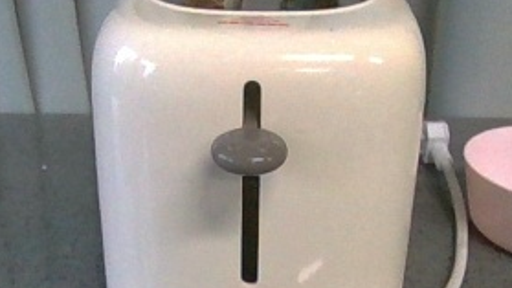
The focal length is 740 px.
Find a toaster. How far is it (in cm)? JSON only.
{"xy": [257, 127], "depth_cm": 24.3}
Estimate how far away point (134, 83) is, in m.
0.247
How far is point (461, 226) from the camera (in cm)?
42.9
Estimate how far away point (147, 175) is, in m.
0.258
